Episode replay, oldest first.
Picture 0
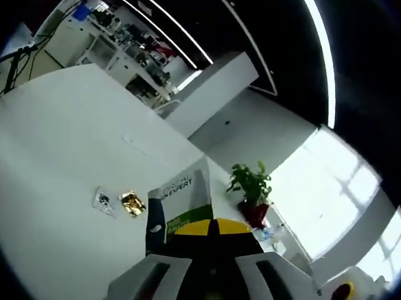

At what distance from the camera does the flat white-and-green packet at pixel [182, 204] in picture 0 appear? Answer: 0.14 m
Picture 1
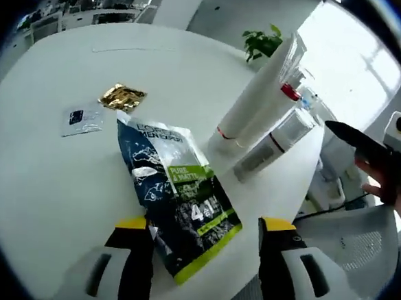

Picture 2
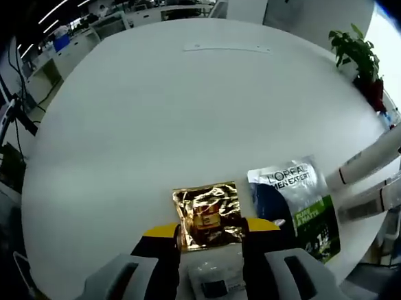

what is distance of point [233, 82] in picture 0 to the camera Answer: 2.80 m
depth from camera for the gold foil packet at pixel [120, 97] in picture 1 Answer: 0.20 m
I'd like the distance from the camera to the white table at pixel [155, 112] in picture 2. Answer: 0.20 m
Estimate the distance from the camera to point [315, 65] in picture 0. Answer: 1.47 m
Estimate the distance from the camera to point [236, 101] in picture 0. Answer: 3.80 m
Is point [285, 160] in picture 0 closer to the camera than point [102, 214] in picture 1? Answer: no
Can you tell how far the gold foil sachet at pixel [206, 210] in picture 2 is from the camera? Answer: 0.13 m
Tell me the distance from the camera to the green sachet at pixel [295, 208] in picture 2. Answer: 0.13 m
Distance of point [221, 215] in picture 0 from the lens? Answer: 0.69 m
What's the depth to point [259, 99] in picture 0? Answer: 3.38 m
